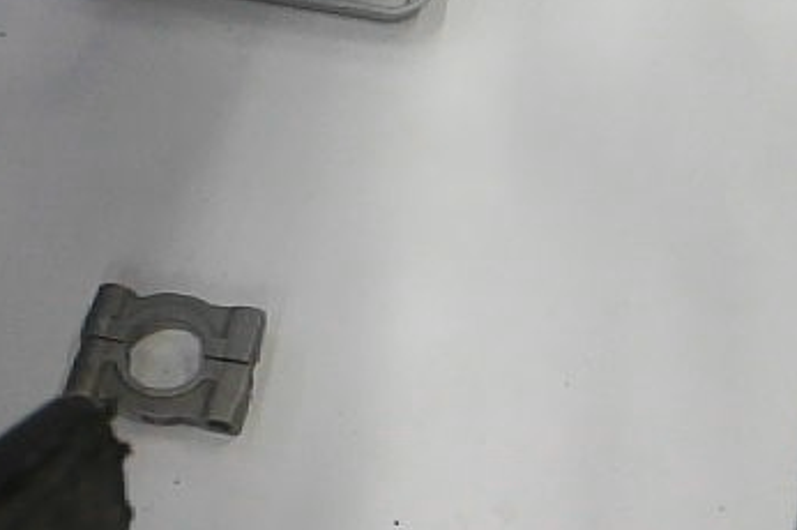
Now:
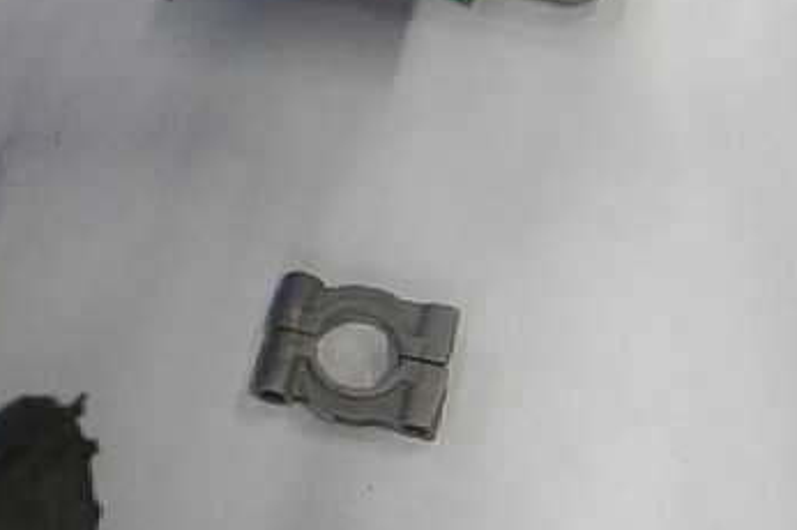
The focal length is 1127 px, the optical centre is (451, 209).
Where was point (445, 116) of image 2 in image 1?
[265, 132]
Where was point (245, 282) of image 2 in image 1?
[64, 296]
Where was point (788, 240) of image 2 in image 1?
[588, 231]
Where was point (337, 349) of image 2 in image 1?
[150, 353]
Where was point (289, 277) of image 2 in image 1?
[101, 289]
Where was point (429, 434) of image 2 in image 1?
[233, 429]
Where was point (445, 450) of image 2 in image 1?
[250, 444]
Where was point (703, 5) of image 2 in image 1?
[518, 16]
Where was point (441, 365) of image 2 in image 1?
[244, 363]
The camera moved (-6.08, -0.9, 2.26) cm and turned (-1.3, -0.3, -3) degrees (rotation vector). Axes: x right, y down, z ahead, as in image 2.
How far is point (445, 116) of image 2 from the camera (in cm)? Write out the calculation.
In image 1: (265, 132)
Lens distortion: small
Without the rotation = (265, 132) rotated by (1.3, 0.3, 3) degrees = (276, 97)
Shift in x = 276 − 445 = -169 px
Pixels from centre = 276 − 451 = -175 px
Depth = (focal length × move right − pixels from centre × move ahead) ÷ shift = (1127 × (-6.08) − (-175) × 2.26) ÷ (-169) = (-6852.16 − (-395.5)) ÷ (-169) = -6456.66 ÷ (-169) = 38.2 cm
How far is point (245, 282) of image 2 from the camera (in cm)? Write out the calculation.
In image 1: (64, 296)
Lens distortion: small
Without the rotation = (64, 296) rotated by (1.3, 0.3, 3) degrees = (68, 250)
Shift in x = 68 − 245 = -177 px
Pixels from centre = 68 − 451 = -383 px
Depth = (focal length × move right − pixels from centre × move ahead) ÷ shift = (1127 × (-6.08) − (-383) × 2.26) ÷ (-177) = (-6852.16 − (-865.58)) ÷ (-177) = -5986.58 ÷ (-177) = 33.8 cm
